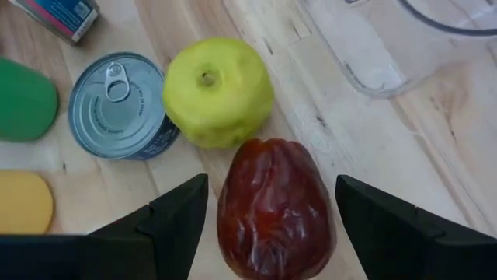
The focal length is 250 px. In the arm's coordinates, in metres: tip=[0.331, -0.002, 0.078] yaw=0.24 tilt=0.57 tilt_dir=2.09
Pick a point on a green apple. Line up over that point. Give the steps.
Green apple: at (218, 92)
Going straight down, the gripper lands at: (276, 185)
Offset right in the picture ≈ -0.033 m
Offset up in the picture ≈ 0.053 m
Picture right, in the arm's axes = (cos(yaw), sin(yaw)) = (cos(0.24), sin(0.24)) = (0.971, 0.238)
Picture up, in the arm's axes = (-sin(yaw), cos(yaw)) = (-0.238, 0.971)
Move = offset right × picture right + offset up × picture up = -0.033 × (0.971, 0.238) + 0.053 × (-0.238, 0.971) = (-0.045, 0.044) m
Goal = tip + move = (0.331, -0.002) + (-0.045, 0.044) = (0.286, 0.042) m
Distance to move = √((-0.045)² + 0.044²) = 0.063 m
Lined up before the move (within 0.02 m)? 0.063 ≥ 0.02, so no
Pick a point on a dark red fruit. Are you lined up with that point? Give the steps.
Dark red fruit: at (273, 209)
Going straight down, the gripper lands at: (276, 185)
Offset right in the picture ≈ -0.001 m
Offset up in the picture ≈ -0.012 m
Picture right, in the arm's axes = (cos(yaw), sin(yaw)) = (cos(0.24), sin(0.24)) = (0.971, 0.238)
Picture up, in the arm's axes = (-sin(yaw), cos(yaw)) = (-0.238, 0.971)
Move = offset right × picture right + offset up × picture up = -0.001 × (0.971, 0.238) + (-0.012) × (-0.238, 0.971) = (0.002, -0.012) m
Goal = tip + move = (0.331, -0.002) + (0.002, -0.012) = (0.333, -0.014) m
Distance to move = √(0.002² + (-0.012)²) = 0.012 m
Lined up (within 0.02 m)? 0.012 < 0.02, so yes
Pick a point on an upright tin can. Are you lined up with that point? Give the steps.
Upright tin can: at (119, 105)
Going straight down, the gripper lands at: (276, 185)
Offset right in the picture ≈ -0.126 m
Offset up in the picture ≈ 0.062 m
Picture right, in the arm's axes = (cos(yaw), sin(yaw)) = (cos(0.24), sin(0.24)) = (0.971, 0.238)
Picture up, in the arm's axes = (-sin(yaw), cos(yaw)) = (-0.238, 0.971)
Move = offset right × picture right + offset up × picture up = -0.126 × (0.971, 0.238) + 0.062 × (-0.238, 0.971) = (-0.137, 0.030) m
Goal = tip + move = (0.331, -0.002) + (-0.137, 0.030) = (0.194, 0.028) m
Distance to move = √((-0.137)² + 0.030²) = 0.140 m
Lined up (within 0.02 m)? 0.140 ≥ 0.02, so no
